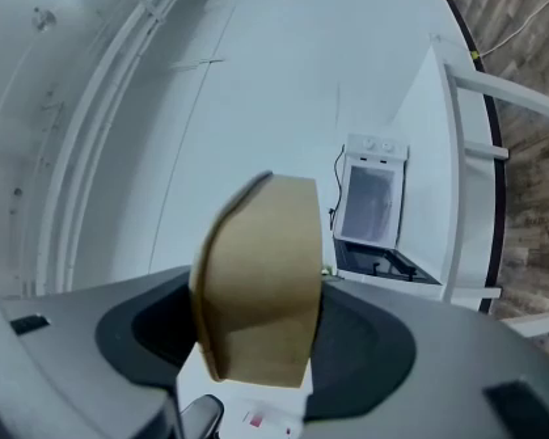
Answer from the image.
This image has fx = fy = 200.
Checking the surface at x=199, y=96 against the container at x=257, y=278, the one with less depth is the container at x=257, y=278.
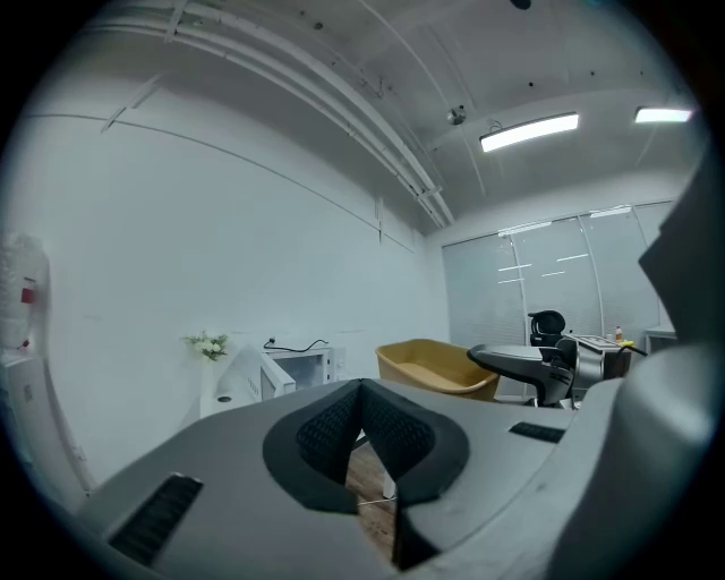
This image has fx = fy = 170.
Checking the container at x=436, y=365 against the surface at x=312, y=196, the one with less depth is the container at x=436, y=365.
